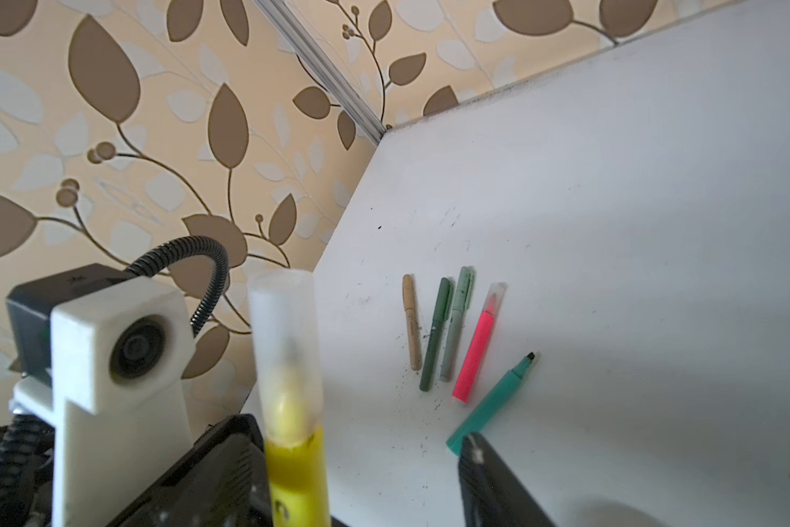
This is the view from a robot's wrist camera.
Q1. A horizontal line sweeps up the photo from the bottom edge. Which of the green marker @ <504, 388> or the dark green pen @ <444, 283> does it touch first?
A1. the green marker

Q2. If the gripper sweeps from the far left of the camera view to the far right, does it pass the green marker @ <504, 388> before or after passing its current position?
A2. after

